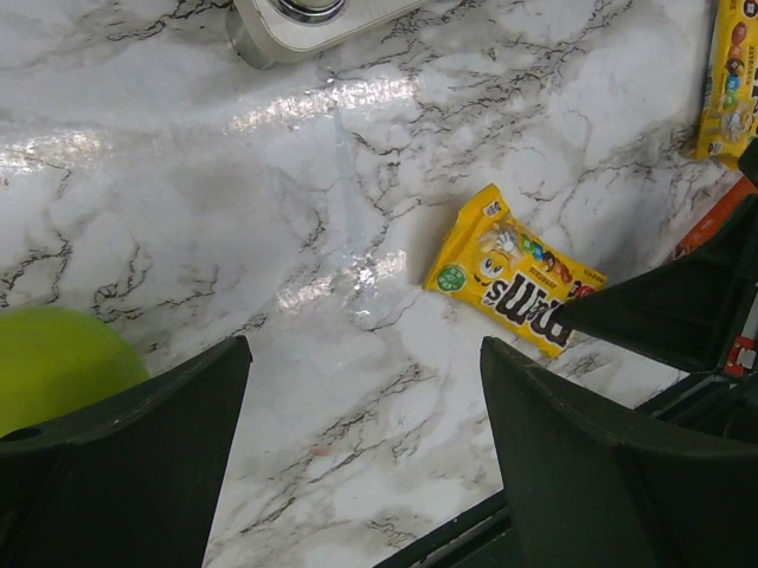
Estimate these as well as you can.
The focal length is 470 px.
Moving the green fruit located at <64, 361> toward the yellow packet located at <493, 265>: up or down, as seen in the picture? Up
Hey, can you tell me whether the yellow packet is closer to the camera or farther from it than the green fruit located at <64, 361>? Farther
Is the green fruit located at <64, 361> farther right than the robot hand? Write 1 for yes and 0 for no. 0
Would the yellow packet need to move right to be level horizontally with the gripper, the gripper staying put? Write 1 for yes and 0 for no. 0
